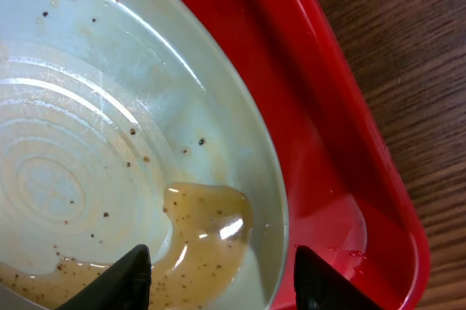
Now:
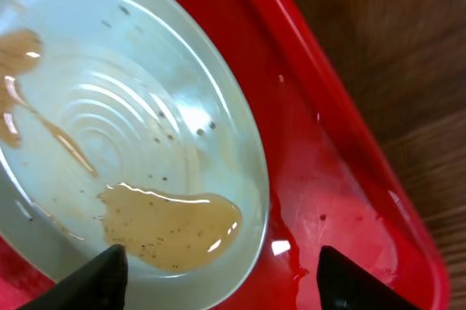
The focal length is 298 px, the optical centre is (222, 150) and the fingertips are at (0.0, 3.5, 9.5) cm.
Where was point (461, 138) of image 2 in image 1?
[446, 87]
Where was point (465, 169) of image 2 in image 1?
[447, 125]
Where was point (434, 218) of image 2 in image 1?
[410, 186]
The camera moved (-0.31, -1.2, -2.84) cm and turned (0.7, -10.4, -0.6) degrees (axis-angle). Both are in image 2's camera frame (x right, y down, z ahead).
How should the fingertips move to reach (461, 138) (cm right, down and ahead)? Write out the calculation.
Match in image 1: (446, 87)
Lens distortion: small
Without the rotation = (446, 87) rotated by (-0.7, 10.4, 0.6) degrees = (545, 83)
Shift in x = 545 - 461 = 84 px
Pixels from centre = 545 - 222 = 323 px
Depth = (focal length · move right - pixels from centre · move ahead) / shift = (298 · (-0.31) - 323 · (-2.84)) / 84 = (-92.38 - (-917.32)) / 84 = 824.94 / 84 = 9.8 cm
Right of the camera = (x - centre x) · depth / focal length = (461 - 222) · 9.8 / 298 = 7.9 cm
Down from the camera = (y - centre y) · depth / focal length = (138 - 150) · 9.8 / 298 = -0.4 cm
From the fingertips = (right, down, depth) - fingertips = (7.9, -0.4, 9.8) - (0.0, 3.5, 9.5) = (7.9, -3.9, 0.3) cm
Between the fingers? no
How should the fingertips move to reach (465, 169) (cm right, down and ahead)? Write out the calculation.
Match in image 1: (447, 125)
Lens distortion: small
Without the rotation = (447, 125) rotated by (-0.7, 10.4, 0.6) degrees = (547, 128)
Shift in x = 547 - 465 = 82 px
Pixels from centre = 547 - 222 = 325 px
Depth = (focal length · move right - pixels from centre · move ahead) / shift = (298 · (-0.31) - 325 · (-2.84)) / 82 = (-92.38 - (-923)) / 82 = 830.62 / 82 = 10.1 cm
Right of the camera ≈ 8.4 cm
Down from the camera ≈ 0.6 cm
From the fingertips = (right, down, depth) - fingertips = (8.4, 0.6, 10.1) - (0.0, 3.5, 9.5) = (8.4, -2.9, 0.6) cm
Between the fingers? no
